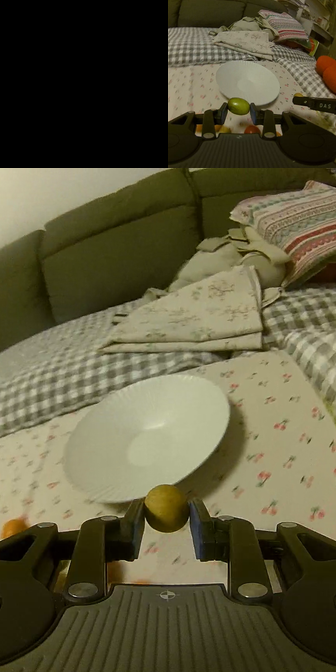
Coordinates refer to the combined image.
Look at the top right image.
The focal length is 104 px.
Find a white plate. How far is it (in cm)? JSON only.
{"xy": [247, 73], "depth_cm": 39.3}
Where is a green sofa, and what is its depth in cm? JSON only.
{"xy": [198, 11], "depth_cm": 67.7}
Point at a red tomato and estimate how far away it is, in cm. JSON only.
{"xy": [252, 129], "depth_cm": 21.0}
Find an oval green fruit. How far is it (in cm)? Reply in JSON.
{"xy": [238, 106], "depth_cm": 14.2}
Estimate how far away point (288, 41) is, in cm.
65.9
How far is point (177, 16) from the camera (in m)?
0.66
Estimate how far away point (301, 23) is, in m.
1.14
